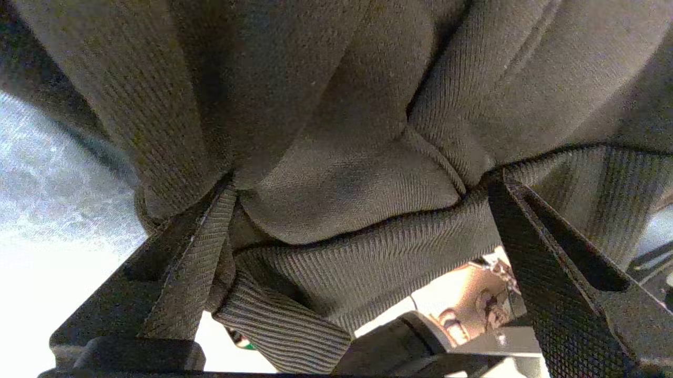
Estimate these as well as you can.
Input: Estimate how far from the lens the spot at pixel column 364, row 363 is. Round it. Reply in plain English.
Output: Approximately 32 centimeters.
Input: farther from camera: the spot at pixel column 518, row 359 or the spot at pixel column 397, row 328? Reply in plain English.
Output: The spot at pixel column 397, row 328 is further.
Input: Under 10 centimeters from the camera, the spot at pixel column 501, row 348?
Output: No.
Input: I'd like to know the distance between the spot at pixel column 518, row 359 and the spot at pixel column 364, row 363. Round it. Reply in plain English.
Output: It's about 13 centimeters.
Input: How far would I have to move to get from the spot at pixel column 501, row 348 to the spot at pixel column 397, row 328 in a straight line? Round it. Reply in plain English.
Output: My estimate is 10 centimeters.
